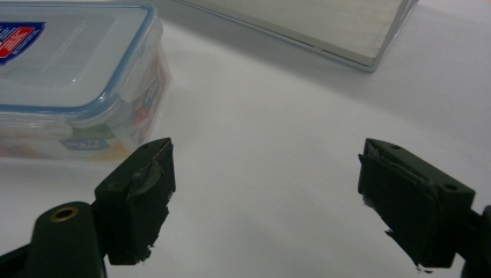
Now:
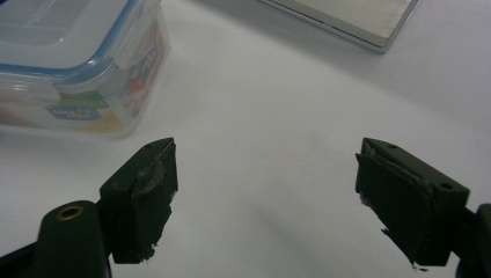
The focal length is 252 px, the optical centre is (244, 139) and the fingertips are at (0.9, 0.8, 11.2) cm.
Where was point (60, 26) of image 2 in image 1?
[74, 67]
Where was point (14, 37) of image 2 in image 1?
[34, 81]
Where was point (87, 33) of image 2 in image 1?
[96, 72]
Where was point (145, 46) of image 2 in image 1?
[147, 80]
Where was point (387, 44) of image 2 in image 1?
[374, 63]
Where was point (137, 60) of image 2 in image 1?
[140, 93]
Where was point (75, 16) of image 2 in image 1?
[87, 58]
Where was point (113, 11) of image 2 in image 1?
[118, 51]
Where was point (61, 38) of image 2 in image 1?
[74, 79]
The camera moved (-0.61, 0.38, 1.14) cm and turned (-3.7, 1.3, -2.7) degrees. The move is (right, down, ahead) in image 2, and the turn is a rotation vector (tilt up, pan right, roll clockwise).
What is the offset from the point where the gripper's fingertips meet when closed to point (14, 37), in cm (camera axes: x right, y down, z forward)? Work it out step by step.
In image 1: (34, 81)
Lens distortion: small
Corrected for the turn = (34, 81) rotated by (3.7, -1.3, 2.7) degrees = (24, 52)
Parallax in y = 52 - 37 = 15 px
Pixels from centre = 52 - 139 = -87 px
Depth = (focal length * move down - pixels from centre * move ahead) / parallax = (252 * 0.38 - (-87) * 1.14) / 15 = (95.76 - (-99.18)) / 15 = 194.94 / 15 = 13.0 cm
Right of the camera = (x - centre x) * depth / focal length = (14 - 244) * 13.0 / 252 = -11.9 cm
Down from the camera = (y - centre y) * depth / focal length = (37 - 139) * 13.0 / 252 = -5.3 cm
Offset = (right, down, depth) - fingertips = (-11.9, -5.3, 13.0) - (0.9, 0.8, 11.2) = (-12.8, -6.1, 1.8) cm
Between the fingers? no
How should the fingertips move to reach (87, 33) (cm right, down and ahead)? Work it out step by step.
In image 1: (96, 72)
Lens distortion: small, but the shift is too small to rely on once the turn is undone
Depth by eye: about 14.3 cm
Right of the camera = (x - centre x) * depth / focal length = (87 - 244) * 14.3 / 252 = -8.9 cm
Down from the camera = (y - centre y) * depth / focal length = (33 - 139) * 14.3 / 252 = -6.0 cm
Offset = (right, down, depth) - fingertips = (-8.9, -6.0, 14.3) - (0.9, 0.8, 11.2) = (-9.8, -6.8, 3.1) cm
Between the fingers? no
